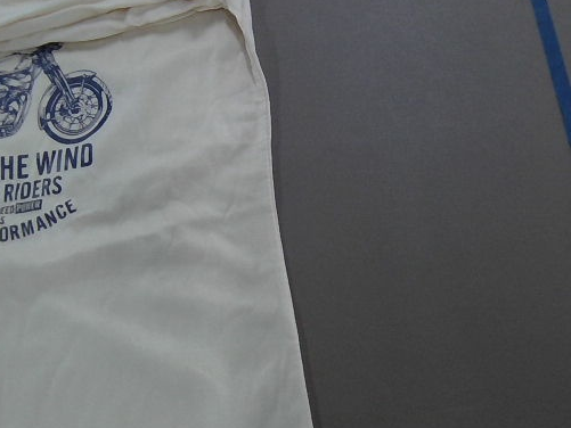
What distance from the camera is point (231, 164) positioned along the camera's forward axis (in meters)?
0.333

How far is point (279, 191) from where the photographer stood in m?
0.325

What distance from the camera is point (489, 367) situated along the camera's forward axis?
11.04 inches

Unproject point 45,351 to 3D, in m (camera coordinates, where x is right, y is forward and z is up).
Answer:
(-0.140, 0.303, -0.080)

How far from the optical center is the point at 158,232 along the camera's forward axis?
1.051 feet

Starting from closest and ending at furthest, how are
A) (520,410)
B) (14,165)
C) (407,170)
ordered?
(520,410) < (407,170) < (14,165)

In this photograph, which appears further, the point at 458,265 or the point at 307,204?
the point at 307,204

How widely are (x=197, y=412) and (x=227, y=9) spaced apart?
26.7 cm

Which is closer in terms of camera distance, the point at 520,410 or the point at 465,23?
the point at 520,410

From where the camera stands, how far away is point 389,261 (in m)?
0.304

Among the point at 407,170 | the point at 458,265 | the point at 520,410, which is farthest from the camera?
the point at 407,170

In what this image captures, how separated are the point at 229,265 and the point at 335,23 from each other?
18.0 cm

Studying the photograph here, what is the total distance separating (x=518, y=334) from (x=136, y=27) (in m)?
0.316

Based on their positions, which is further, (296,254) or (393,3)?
(393,3)

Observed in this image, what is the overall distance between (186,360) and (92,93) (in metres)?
0.192

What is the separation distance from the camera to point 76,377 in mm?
299

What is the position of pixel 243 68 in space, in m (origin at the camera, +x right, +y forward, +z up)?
(-0.028, 0.355, 0.098)

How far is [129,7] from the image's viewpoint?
0.371 m

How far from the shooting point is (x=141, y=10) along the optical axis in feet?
1.213

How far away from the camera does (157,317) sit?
12.05 inches

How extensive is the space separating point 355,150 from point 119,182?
0.150m

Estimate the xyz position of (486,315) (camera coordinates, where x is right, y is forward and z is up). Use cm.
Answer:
(11.0, 28.9, -5.6)

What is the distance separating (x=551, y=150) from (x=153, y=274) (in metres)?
0.248
